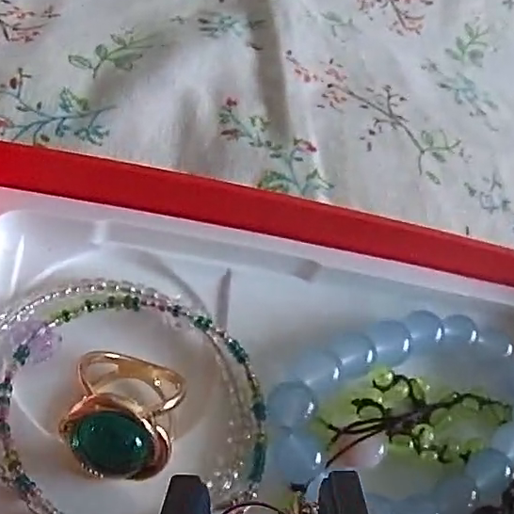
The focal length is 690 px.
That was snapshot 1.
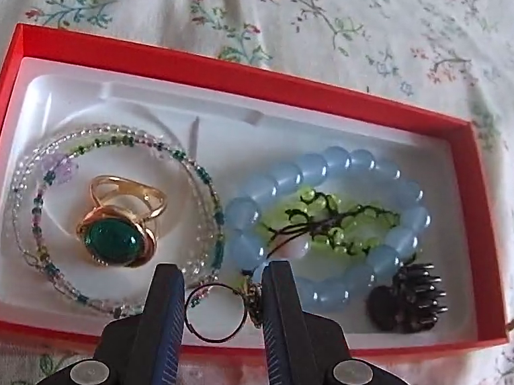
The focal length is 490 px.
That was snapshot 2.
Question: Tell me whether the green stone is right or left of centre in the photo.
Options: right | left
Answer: left

